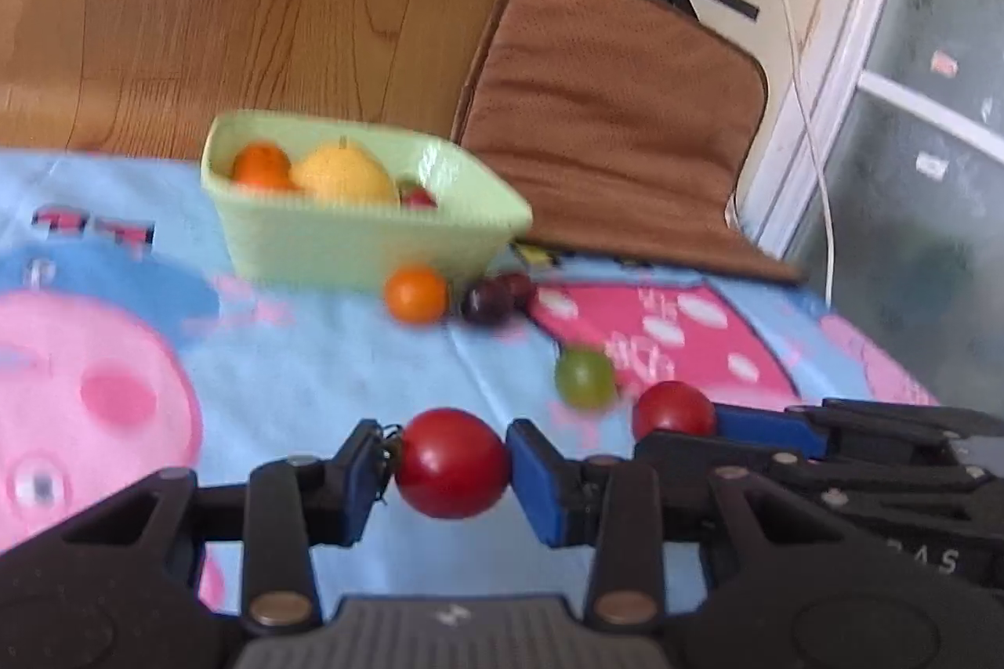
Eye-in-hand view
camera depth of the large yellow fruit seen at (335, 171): 28.3 centimeters
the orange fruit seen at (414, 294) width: 3.1 centimeters
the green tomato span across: 2.7 centimeters
